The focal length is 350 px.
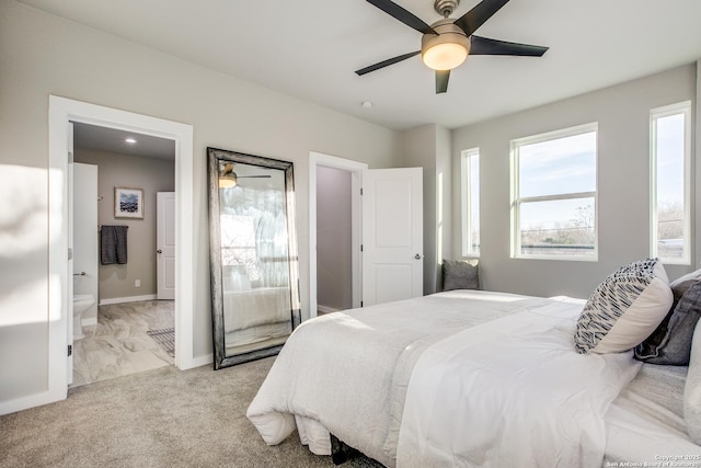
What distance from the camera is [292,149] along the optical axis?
3.86 meters

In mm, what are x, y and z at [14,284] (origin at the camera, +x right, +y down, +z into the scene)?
(-2184, 328, 2307)

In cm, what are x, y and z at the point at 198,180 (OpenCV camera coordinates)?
(-136, -48, 317)

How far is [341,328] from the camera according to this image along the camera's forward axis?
1.76m

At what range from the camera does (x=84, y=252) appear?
4.86m

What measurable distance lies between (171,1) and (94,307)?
422cm

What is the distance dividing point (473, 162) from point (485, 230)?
965 millimetres

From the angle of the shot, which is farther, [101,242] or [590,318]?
[101,242]

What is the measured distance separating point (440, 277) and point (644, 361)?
10.8 feet

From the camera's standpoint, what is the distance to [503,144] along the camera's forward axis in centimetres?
439

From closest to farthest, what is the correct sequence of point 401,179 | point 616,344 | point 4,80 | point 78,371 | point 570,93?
point 616,344
point 4,80
point 78,371
point 570,93
point 401,179

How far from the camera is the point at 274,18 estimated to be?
8.16ft

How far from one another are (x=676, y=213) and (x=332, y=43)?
11.2 feet

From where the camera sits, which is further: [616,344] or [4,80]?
[4,80]

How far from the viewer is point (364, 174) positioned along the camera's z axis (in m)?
4.58

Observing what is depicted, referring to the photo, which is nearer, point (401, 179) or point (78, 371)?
point (78, 371)

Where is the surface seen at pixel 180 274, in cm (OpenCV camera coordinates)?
(-147, 35, 306)

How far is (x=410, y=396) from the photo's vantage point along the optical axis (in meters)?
1.31

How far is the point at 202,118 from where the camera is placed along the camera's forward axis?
10.5ft

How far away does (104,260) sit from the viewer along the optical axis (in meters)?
6.03

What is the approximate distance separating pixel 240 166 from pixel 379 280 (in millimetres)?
2214

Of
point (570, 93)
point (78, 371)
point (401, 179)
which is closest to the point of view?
point (78, 371)

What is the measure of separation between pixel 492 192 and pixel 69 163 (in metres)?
4.30
